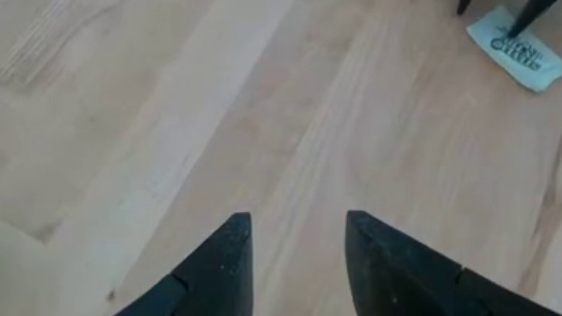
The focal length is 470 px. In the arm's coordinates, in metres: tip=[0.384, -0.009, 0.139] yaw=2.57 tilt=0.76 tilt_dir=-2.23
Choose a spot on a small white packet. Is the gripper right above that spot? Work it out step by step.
Small white packet: at (535, 67)
Spot straight below the gripper: (249, 290)
Offset right in the picture ≈ 0.184 m
Offset up in the picture ≈ 0.137 m
Picture right, in the arm's axes = (cos(yaw), sin(yaw)) = (cos(2.57), sin(2.57)) = (-0.841, 0.541)
Picture up, in the arm's axes = (-sin(yaw), cos(yaw)) = (-0.541, -0.841)
Move = offset right × picture right + offset up × picture up = 0.184 × (-0.841, 0.541) + 0.137 × (-0.541, -0.841) = (-0.229, -0.016) m
New position = tip + move = (0.384, -0.009) + (-0.229, -0.016) = (0.155, -0.025) m
Distance to move = √((-0.229)² + (-0.016)²) = 0.230 m
Lined up (within 0.02 m)? 0.230 ≥ 0.02, so no
